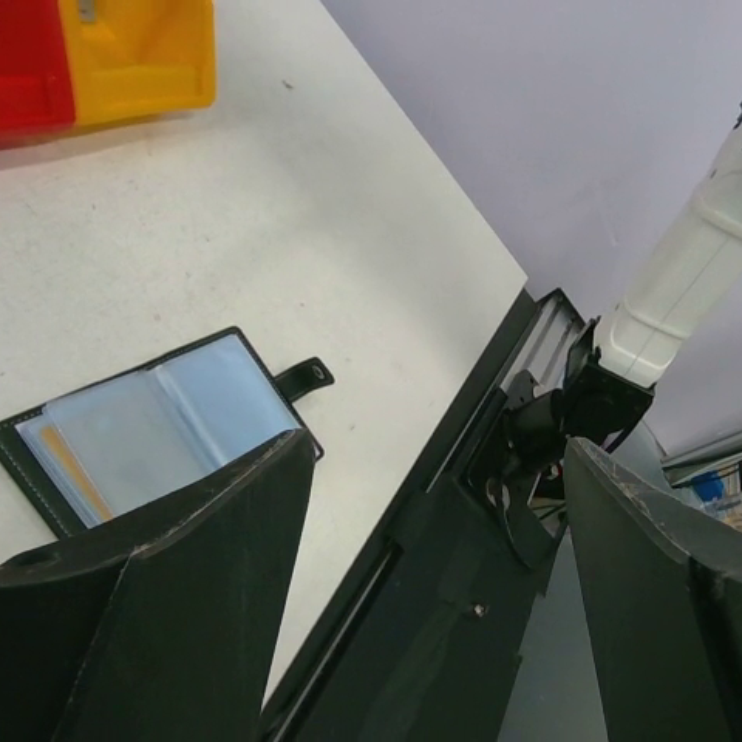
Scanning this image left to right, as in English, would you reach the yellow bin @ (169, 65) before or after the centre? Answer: before
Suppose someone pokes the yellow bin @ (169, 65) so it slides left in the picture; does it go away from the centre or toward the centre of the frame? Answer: away from the centre
